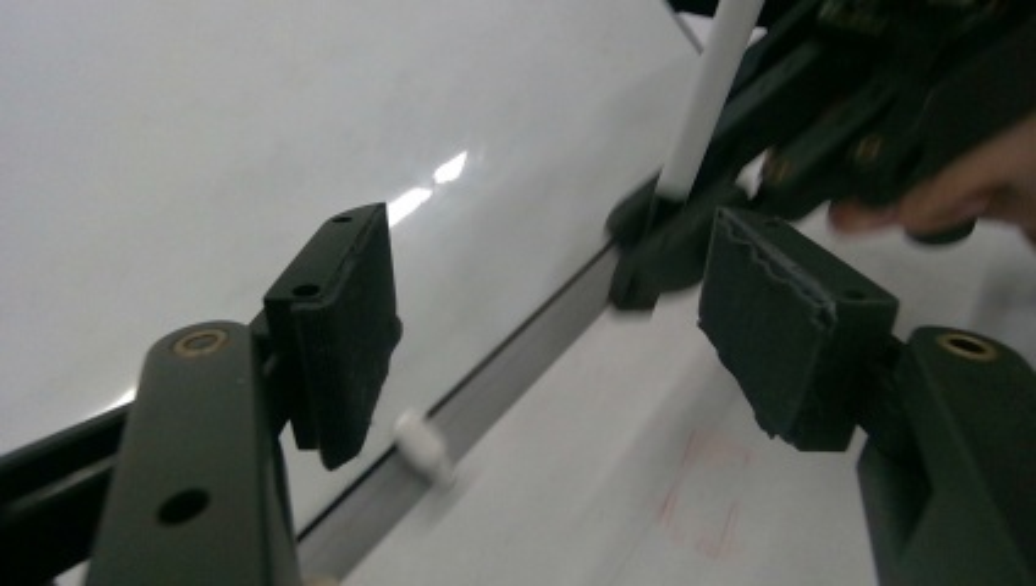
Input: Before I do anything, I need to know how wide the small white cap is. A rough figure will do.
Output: About 16 millimetres.
